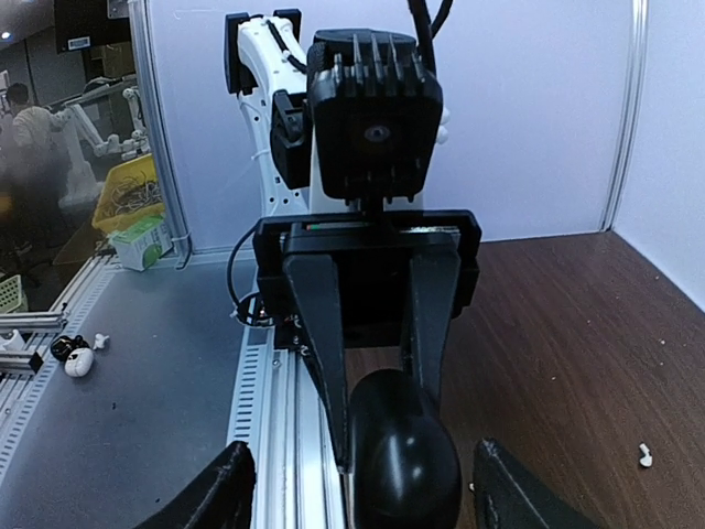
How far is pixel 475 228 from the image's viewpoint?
16.6 cm

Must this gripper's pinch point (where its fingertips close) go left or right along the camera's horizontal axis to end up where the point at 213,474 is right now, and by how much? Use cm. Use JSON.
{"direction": "left", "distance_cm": 3.5}

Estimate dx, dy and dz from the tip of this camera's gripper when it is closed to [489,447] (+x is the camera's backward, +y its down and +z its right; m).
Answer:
(0.009, -0.007, 0.032)

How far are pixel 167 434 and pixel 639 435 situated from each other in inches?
22.86

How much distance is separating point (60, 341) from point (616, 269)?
104.9 cm

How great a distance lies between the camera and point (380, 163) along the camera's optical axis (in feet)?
0.370

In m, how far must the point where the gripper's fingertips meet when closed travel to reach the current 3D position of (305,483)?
0.308

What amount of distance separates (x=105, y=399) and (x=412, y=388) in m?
0.512

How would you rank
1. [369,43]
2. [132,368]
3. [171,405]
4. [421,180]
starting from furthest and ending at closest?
[132,368] > [171,405] > [421,180] > [369,43]

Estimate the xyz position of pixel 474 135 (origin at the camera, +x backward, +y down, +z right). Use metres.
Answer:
(-0.687, -0.251, 0.230)

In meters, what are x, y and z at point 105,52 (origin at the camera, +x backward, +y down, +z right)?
(-0.582, -0.447, -0.538)

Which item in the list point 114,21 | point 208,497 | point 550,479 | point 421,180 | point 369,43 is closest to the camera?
point 208,497

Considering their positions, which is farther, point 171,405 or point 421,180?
point 171,405

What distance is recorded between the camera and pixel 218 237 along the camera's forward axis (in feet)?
2.418

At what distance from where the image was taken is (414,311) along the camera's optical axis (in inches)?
5.21

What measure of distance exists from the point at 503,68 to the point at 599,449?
2.157 ft

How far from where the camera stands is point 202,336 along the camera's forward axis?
53.2 cm

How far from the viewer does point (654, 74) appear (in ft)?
1.894

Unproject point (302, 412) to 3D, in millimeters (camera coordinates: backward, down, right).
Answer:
(-418, 179, -66)

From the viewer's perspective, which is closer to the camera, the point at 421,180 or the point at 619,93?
the point at 421,180

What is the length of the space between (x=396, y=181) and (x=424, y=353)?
0.059 m

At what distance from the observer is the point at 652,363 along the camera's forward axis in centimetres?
42.8

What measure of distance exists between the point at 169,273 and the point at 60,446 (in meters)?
0.410

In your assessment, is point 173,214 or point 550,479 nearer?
point 550,479

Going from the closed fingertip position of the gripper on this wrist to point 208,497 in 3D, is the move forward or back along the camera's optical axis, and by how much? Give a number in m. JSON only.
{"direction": "back", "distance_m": 0.029}

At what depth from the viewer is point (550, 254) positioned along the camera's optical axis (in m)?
0.698

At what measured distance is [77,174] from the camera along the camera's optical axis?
39.13 inches
